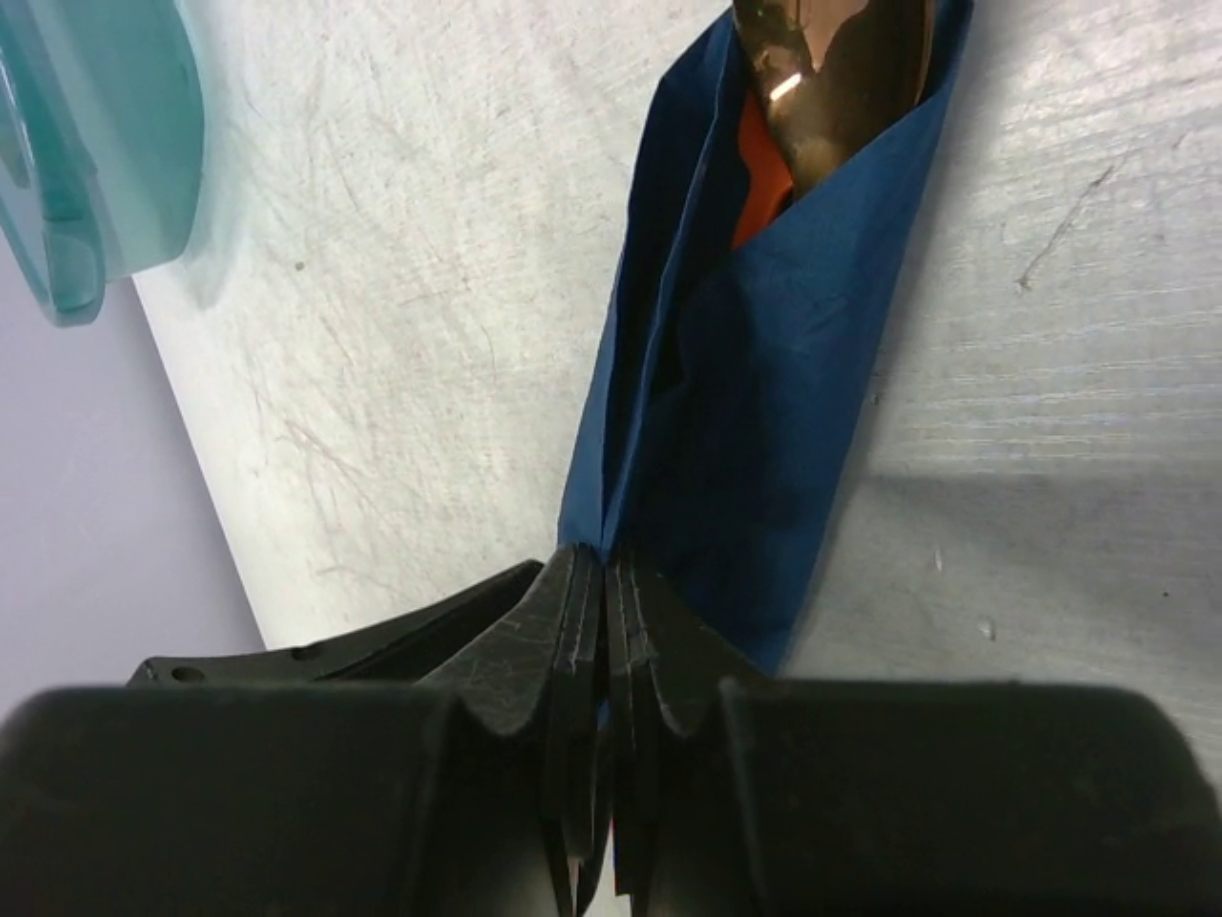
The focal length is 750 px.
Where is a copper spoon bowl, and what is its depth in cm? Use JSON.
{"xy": [837, 65], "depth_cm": 12.3}
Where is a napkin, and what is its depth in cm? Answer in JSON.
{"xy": [736, 354], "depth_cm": 15.2}
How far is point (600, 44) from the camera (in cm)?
17.5
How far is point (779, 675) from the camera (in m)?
0.197
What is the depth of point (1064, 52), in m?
0.110
